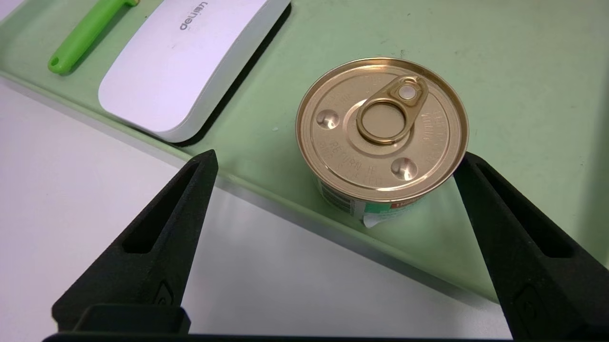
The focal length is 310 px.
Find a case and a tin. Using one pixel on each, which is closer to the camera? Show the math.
Case: at (185, 61), depth ≈ 15.4 cm
Tin: at (381, 130), depth ≈ 11.3 cm
Depths: 11.3 < 15.4
Closer to the camera: tin
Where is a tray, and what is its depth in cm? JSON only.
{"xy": [523, 71], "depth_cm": 16.5}
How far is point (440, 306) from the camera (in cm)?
12.5
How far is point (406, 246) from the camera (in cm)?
13.6
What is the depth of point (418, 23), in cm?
18.8
